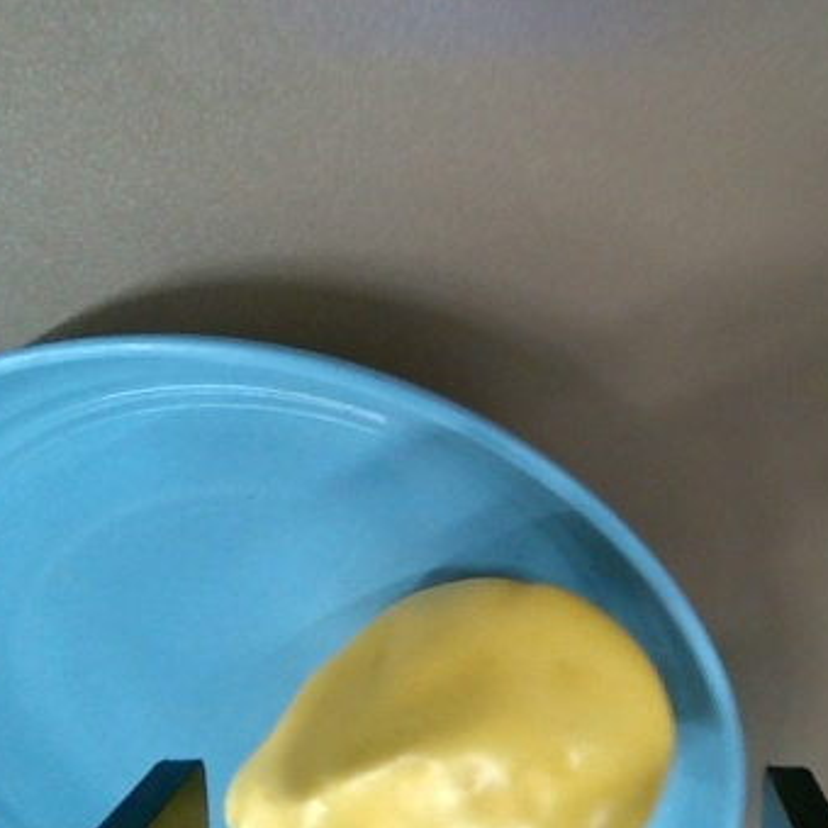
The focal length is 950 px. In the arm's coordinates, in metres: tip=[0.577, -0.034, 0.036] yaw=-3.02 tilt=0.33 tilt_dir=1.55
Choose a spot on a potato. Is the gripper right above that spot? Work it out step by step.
Potato: pixel (451, 782)
Going straight down, the gripper lands at: (494, 787)
Gap right in the picture ≈ -0.006 m
Gap up in the picture ≈ 0.005 m
Picture right, in the arm's axes = (cos(yaw), sin(yaw)) = (cos(-3.02), sin(-3.02)) = (-0.993, -0.121)
Picture up, in the arm's axes = (-sin(yaw), cos(yaw)) = (0.121, -0.993)
Move = gap right × picture right + gap up × picture up = -0.006 × (-0.993, -0.121) + 0.005 × (0.121, -0.993) = (0.007, -0.004) m
Target = tip + move = (0.577, -0.034) + (0.007, -0.004) = (0.584, -0.038) m
Distance to move = √(0.007² + (-0.004)²) = 0.008 m
Lined up (within 0.02 m)? 0.008 < 0.02, so yes
